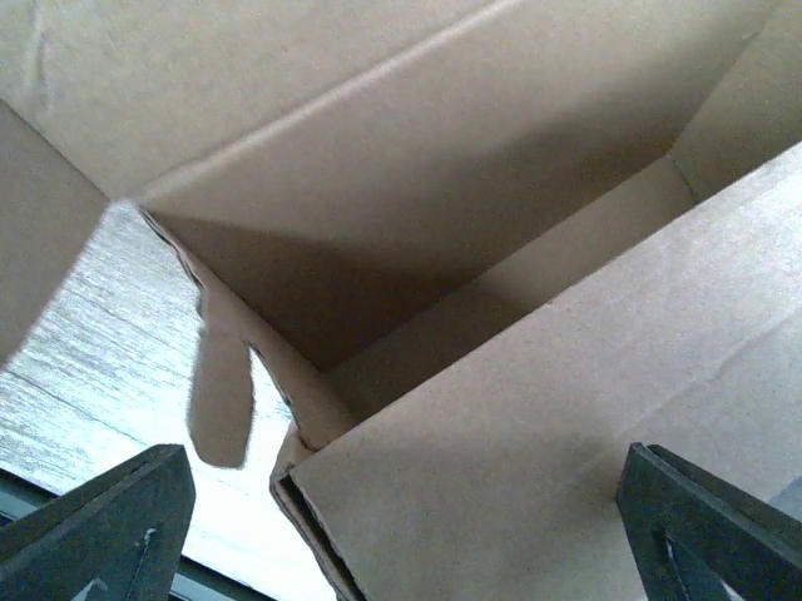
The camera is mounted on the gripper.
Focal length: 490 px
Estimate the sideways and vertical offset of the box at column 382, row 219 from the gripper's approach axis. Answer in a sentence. It's 9 mm left and 23 mm up in the gripper's frame.
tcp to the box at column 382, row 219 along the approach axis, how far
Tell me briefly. 102 mm in the pointing direction.
